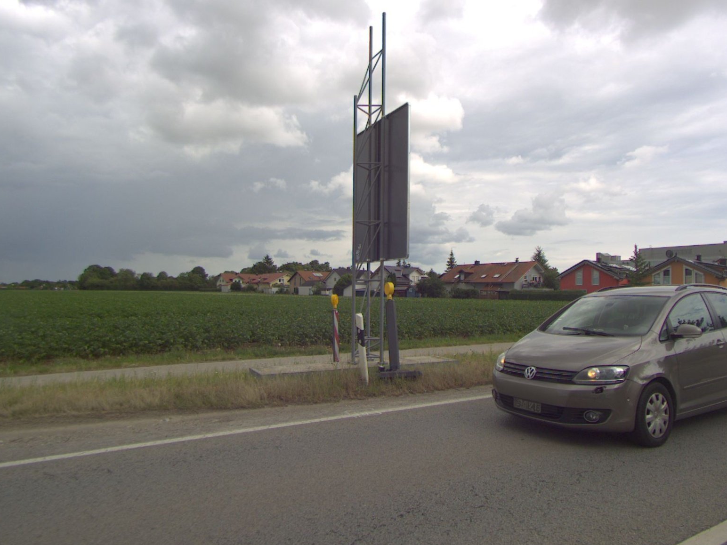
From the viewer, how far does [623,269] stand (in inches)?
2281

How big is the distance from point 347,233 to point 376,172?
1.44 metres

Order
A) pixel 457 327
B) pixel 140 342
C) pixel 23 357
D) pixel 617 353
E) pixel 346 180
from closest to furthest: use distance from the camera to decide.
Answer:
pixel 617 353
pixel 346 180
pixel 23 357
pixel 140 342
pixel 457 327

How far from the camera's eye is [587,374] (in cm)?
491

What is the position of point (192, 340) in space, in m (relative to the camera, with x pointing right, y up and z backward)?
(-4.53, -1.71, -12.29)

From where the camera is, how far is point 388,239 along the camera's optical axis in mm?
7979

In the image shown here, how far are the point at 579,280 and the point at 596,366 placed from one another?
69.8 meters

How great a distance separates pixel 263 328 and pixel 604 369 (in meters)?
10.2

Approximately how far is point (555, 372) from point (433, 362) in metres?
2.99

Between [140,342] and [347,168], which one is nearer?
[347,168]

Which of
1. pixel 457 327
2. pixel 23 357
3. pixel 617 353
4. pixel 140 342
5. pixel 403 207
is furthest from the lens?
pixel 457 327

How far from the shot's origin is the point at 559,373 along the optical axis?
5.08 metres

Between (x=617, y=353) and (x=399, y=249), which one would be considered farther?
(x=399, y=249)

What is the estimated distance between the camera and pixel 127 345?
11.6 m

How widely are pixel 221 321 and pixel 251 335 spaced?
1137mm

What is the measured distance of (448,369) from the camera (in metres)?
7.57

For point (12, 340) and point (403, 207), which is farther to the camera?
point (12, 340)

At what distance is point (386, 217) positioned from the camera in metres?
7.98

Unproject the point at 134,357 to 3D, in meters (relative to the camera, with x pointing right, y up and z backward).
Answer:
(-5.33, -1.91, -10.80)

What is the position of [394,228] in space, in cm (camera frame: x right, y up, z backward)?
(52, 71, -777)

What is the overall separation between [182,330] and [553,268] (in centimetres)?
7716

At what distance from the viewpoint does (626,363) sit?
4.80m

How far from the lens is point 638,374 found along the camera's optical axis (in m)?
4.71
